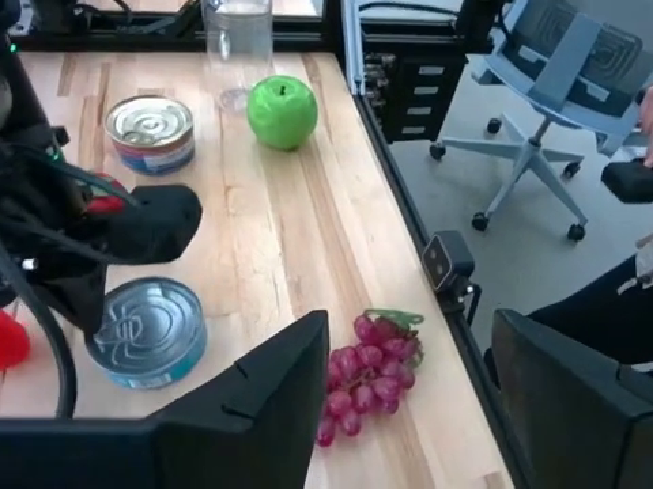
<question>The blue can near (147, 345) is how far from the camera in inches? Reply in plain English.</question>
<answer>The blue can near (147, 345) appears at a camera distance of 13.2in.</answer>
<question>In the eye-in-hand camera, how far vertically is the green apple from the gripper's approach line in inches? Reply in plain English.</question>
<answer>In the tool frame, the up-or-down offset from the tool line to the green apple is 1.4in up.</answer>
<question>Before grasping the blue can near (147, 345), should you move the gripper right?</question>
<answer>no</answer>
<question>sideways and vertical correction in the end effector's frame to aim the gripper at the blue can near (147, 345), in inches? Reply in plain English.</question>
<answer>In gripper coordinates, pointing the fingers straight at the blue can near (147, 345) calls for a shift of 7.3in left and 5.1in down.</answer>
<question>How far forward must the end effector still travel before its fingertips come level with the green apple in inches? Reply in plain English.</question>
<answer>In the pointing direction, the distance still to close between the jaws and the green apple is 16.0in.</answer>
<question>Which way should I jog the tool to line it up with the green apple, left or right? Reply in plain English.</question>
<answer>Relative to the gripper, the green apple is on the left.</answer>
